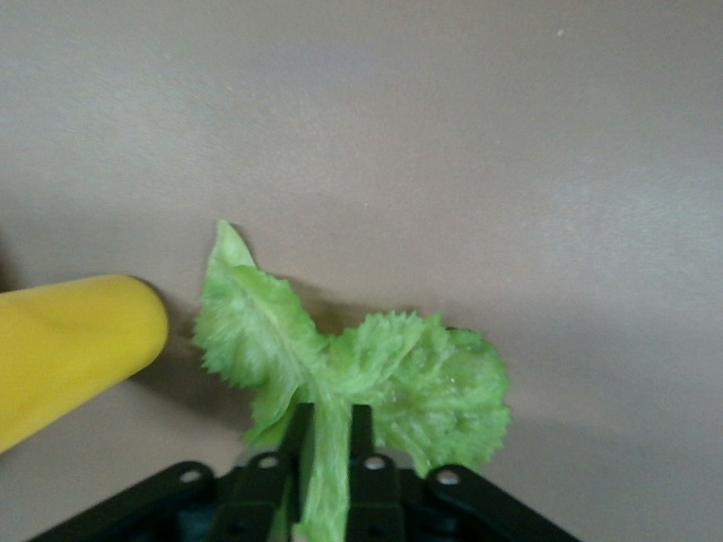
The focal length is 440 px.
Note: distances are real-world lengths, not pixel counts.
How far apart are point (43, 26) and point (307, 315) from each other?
17.3 centimetres

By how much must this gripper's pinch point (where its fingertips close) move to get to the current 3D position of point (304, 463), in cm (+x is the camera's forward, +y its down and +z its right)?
(-2.9, -0.1, -0.8)

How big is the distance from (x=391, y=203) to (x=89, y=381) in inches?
5.39

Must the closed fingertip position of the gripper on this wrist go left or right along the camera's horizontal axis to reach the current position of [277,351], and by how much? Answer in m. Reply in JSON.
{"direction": "left", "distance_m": 0.026}

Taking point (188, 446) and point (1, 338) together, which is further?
point (188, 446)

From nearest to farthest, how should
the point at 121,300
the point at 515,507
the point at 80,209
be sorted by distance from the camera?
the point at 515,507 < the point at 121,300 < the point at 80,209

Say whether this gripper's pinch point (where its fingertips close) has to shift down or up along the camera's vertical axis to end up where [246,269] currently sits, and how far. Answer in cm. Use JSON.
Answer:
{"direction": "up", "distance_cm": 6.1}

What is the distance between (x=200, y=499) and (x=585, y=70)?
0.710ft

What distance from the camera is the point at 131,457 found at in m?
0.214

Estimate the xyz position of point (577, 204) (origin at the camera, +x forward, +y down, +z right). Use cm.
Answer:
(19.7, -3.1, 9.7)

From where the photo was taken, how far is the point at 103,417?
21.2cm

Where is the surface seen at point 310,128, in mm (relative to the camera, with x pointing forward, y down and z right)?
(195, -65, -24)

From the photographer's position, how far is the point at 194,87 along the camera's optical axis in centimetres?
19.3

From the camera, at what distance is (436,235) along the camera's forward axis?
19.9 centimetres

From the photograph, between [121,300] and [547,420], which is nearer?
[121,300]

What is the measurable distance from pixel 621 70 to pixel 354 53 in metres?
0.118

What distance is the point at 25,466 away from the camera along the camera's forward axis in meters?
0.215

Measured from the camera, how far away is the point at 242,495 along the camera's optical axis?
0.334 feet

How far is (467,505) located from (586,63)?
0.186 meters

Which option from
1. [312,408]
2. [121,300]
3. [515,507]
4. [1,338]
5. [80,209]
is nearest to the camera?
[515,507]

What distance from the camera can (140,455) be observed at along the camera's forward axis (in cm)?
21.4

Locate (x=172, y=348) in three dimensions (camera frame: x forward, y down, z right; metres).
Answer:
(0.207, 0.036, -0.091)

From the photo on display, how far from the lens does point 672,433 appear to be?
0.208 meters

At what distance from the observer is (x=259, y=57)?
19.2 centimetres

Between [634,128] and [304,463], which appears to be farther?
[634,128]

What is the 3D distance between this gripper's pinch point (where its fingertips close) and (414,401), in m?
0.037

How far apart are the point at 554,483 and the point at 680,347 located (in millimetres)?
88
